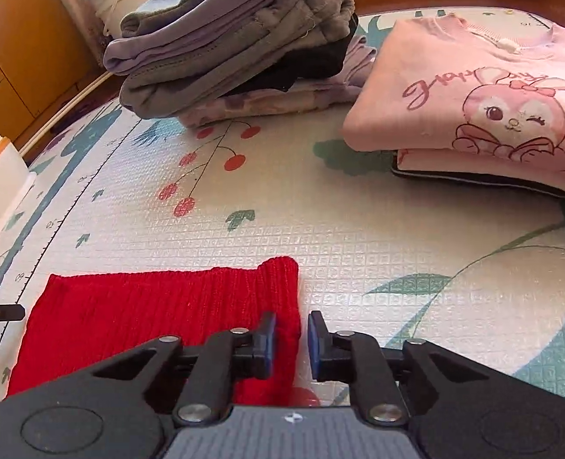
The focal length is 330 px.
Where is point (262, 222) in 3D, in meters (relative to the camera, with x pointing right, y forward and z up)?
(-0.015, 0.240, 0.005)

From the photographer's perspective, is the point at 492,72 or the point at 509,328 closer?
the point at 509,328

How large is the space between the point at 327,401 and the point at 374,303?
5.8 cm

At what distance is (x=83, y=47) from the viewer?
1.321m

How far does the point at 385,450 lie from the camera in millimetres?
45

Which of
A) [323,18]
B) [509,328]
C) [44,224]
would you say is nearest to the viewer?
[509,328]

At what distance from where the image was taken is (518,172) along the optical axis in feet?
0.468

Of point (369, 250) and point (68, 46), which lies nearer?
point (369, 250)

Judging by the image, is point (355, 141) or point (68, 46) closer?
point (355, 141)

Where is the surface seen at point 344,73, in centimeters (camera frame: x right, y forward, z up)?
(5.8, 28.5, 15.1)

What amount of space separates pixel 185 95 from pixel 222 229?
0.507 ft

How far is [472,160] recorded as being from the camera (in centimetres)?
15.6

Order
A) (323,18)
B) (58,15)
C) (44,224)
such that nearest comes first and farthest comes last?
1. (323,18)
2. (44,224)
3. (58,15)

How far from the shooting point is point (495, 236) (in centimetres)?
16.2

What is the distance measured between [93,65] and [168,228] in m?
1.732

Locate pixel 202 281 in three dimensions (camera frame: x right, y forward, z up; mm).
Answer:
(-51, 202, -33)

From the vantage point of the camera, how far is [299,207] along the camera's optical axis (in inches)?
9.27

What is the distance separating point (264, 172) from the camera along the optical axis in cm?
28.2

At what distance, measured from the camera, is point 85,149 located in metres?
0.600

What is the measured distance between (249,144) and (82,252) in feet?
0.722

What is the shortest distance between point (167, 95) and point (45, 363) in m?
0.278

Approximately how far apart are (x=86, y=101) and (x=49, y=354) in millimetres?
1295

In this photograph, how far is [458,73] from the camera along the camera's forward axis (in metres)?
0.157
